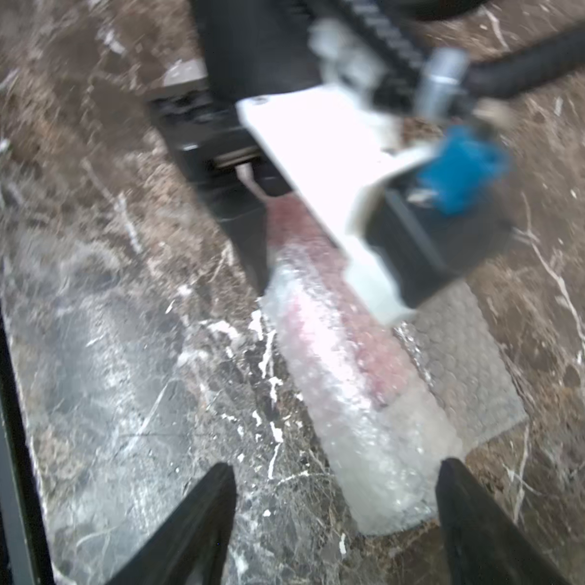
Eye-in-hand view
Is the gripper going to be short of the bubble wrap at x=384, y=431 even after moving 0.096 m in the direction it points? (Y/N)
N

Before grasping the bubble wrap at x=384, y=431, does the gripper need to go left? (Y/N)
N

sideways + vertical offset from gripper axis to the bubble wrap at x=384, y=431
right by 0.024 m, then down by 0.049 m

